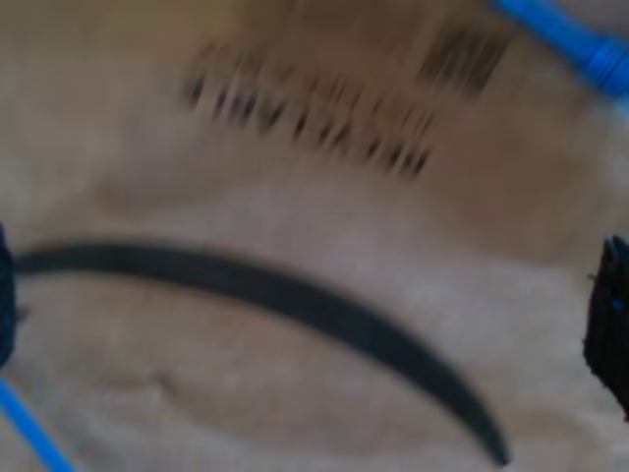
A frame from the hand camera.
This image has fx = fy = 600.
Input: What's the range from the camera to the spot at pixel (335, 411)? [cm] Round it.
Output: 29
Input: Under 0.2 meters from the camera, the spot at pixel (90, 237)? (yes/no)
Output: no
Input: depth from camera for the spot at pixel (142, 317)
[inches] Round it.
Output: 11
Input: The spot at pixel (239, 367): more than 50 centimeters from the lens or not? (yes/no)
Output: no
